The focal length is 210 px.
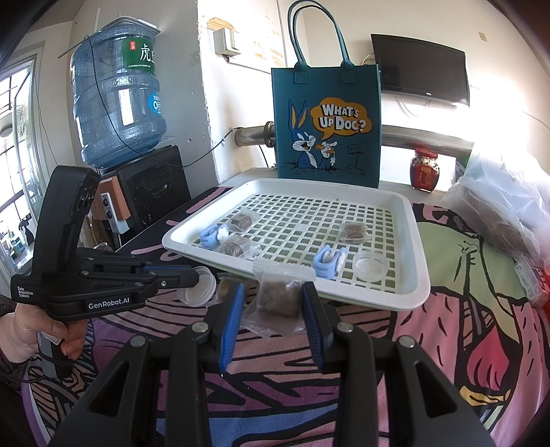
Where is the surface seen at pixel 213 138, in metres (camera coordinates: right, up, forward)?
(-0.164, 0.260, 0.529)

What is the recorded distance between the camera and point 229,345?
75mm

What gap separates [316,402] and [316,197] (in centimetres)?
33.0

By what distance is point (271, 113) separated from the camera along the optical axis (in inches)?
31.54

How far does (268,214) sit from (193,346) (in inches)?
11.30

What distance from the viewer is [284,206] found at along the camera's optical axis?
0.362 metres

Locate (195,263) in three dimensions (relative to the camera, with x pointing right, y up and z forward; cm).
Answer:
(-10.2, -4.1, 26.6)

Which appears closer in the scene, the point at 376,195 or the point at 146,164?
the point at 376,195

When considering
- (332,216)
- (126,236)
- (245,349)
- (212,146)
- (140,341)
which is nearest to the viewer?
(140,341)

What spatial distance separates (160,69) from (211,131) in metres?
0.299

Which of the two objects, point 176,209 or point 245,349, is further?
point 176,209

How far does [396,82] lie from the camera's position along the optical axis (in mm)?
966

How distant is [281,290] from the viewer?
117 millimetres

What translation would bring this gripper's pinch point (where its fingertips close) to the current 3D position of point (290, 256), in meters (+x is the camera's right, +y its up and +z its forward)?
(0.020, 0.008, 0.114)

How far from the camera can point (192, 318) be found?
0.189 m

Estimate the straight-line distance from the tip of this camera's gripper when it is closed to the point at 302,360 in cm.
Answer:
7.2

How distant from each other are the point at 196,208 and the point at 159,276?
11.01 inches

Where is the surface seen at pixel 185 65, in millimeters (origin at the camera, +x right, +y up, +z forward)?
(-243, 469, 417)

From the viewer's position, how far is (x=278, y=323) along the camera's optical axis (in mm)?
115

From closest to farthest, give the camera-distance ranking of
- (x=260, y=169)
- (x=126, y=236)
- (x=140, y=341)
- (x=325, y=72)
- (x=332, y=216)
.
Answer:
(x=140, y=341)
(x=332, y=216)
(x=325, y=72)
(x=126, y=236)
(x=260, y=169)

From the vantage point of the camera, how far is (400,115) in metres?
1.138

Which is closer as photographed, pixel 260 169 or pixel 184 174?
pixel 184 174

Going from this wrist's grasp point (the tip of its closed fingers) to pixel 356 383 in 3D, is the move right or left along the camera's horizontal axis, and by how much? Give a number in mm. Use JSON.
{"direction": "right", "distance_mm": 24}

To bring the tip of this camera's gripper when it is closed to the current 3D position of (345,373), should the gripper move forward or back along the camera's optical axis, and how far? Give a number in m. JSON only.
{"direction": "back", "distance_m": 0.075}

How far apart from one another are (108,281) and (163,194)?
437 mm

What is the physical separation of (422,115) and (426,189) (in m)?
1.181

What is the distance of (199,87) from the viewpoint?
1.465 ft
